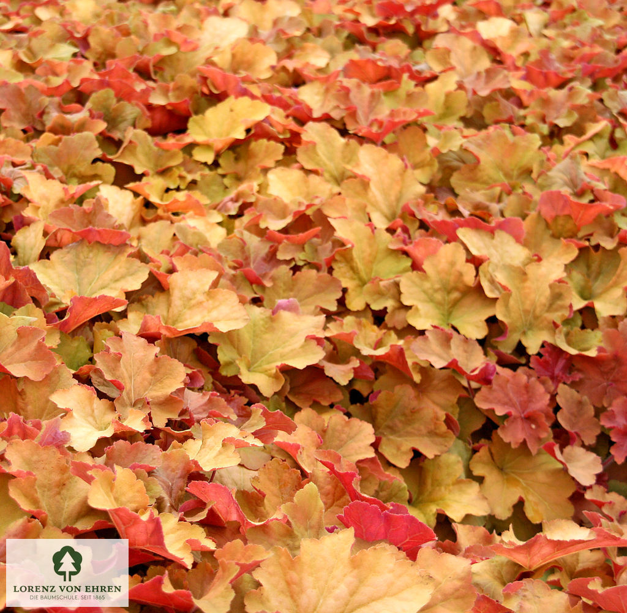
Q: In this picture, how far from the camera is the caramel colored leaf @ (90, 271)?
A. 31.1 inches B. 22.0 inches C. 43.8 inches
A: A.
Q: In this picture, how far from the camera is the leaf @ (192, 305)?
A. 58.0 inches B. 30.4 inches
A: B.
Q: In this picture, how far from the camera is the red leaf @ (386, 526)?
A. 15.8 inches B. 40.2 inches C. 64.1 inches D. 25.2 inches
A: D.
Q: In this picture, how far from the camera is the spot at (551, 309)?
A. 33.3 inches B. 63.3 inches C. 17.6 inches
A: A.
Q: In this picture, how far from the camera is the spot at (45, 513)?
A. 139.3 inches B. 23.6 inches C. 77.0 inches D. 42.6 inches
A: B.
